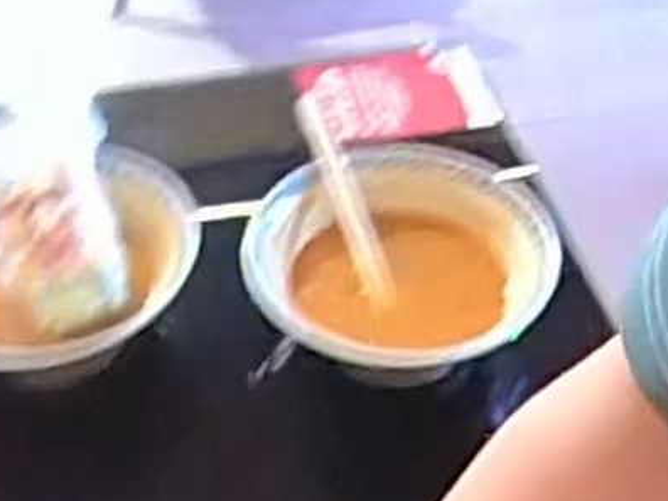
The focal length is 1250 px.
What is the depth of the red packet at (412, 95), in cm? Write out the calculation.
Opposite edges: (297, 89), (477, 61)
Real span ≈ 14.5 cm
Span in pixels = √((477 − 297)² + (89 − 61)²) = 182 px
Distance = focal length × real span ÷ span in pixels = 1250 × 14.5 ÷ 182 = 99.6 cm
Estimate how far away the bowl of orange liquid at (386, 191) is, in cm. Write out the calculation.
Opposite edges: (239, 263), (564, 263)
Real span ≈ 20.0 cm
Span in pixels = 564 − 239 = 325 px
Distance = focal length × real span ÷ span in pixels = 1250 × 20.0 ÷ 325 = 76.9 cm
